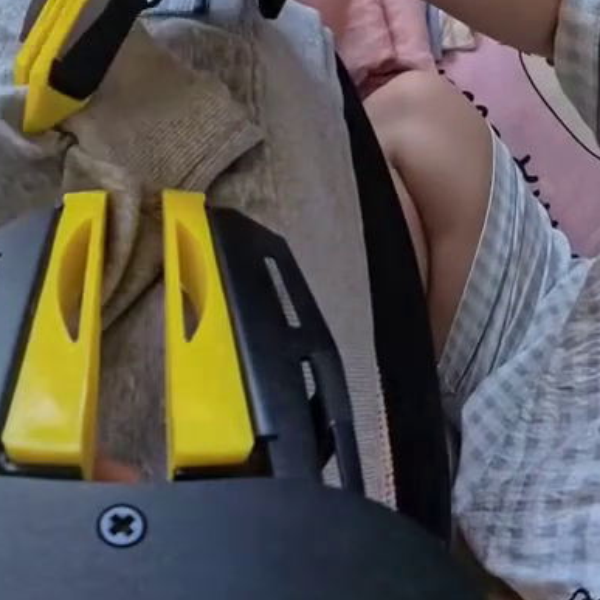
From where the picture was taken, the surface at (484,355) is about 0.578 m away.
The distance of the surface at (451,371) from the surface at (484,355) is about 0.048 m.
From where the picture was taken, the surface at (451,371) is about 0.601 m away.
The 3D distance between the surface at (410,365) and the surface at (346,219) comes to 0.095 m.
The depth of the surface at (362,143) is 0.304 m.
